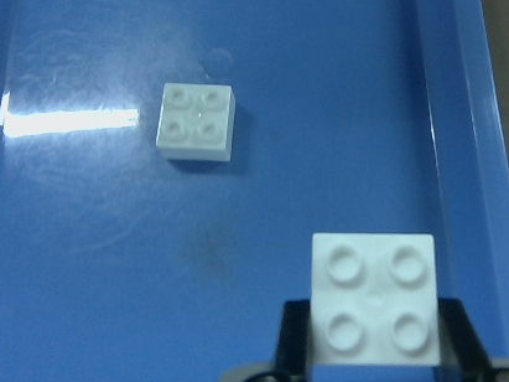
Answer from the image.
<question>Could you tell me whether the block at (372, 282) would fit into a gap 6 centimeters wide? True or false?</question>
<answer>True.</answer>
